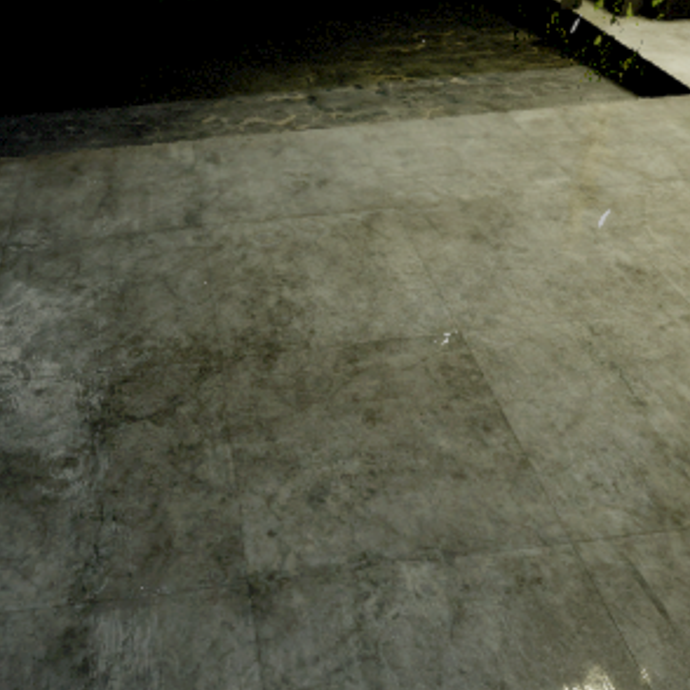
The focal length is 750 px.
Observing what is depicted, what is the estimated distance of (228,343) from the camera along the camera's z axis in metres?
3.87

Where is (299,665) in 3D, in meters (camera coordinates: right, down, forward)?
(-0.18, 1.08, 2.67)

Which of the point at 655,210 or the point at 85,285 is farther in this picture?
the point at 655,210

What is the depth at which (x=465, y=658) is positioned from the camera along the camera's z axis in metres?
2.74

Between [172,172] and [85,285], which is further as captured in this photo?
[172,172]

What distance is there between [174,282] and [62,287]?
658 mm

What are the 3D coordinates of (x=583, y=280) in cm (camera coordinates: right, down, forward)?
(129, -38, 440)

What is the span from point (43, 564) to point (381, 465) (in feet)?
4.72

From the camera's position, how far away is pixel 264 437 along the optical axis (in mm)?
3412

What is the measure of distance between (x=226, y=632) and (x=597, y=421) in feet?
6.21

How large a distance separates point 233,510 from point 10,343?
161cm

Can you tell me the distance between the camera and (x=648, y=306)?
4251 millimetres

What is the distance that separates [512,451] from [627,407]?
633 mm

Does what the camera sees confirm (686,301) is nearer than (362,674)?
No

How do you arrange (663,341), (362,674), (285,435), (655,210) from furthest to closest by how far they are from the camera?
(655,210), (663,341), (285,435), (362,674)

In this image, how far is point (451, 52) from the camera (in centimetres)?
898

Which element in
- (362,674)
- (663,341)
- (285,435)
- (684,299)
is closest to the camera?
(362,674)

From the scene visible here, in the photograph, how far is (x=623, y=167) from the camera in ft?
17.7

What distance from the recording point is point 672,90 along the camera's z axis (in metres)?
7.29

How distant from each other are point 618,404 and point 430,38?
23.4ft

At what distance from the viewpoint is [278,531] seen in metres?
3.06

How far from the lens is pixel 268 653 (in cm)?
269

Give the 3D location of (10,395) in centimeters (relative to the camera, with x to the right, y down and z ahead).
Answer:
(-164, 24, 351)
